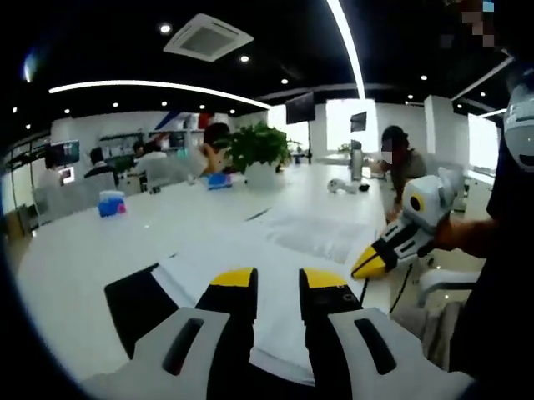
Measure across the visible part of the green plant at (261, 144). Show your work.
Physical size ≈ 26.5 cm
Edge pixels: (227, 153), (285, 138)
Apparent size = √((285 − 227)² + (153 − 138)²) = 60 px
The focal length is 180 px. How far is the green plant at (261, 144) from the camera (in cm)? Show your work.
Distance from the camera = focal length × physical size / apparent size = 180 × 26.5 / 60 = 79.5 cm
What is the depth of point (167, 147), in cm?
388.2
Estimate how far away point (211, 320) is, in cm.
5.7
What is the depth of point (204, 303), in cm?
6.9
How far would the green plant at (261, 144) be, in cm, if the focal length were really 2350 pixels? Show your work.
Distance from the camera = focal length × physical size / apparent size = 2350 × 26.5 / 60 = 1037.9 cm
